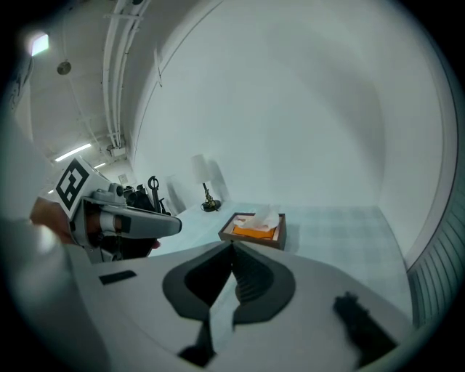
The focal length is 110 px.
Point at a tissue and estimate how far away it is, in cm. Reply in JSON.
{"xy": [265, 220], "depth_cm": 32.0}
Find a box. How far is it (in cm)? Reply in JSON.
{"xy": [225, 234], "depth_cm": 34.5}
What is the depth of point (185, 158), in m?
0.951
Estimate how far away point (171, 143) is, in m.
1.011
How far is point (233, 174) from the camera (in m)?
0.685
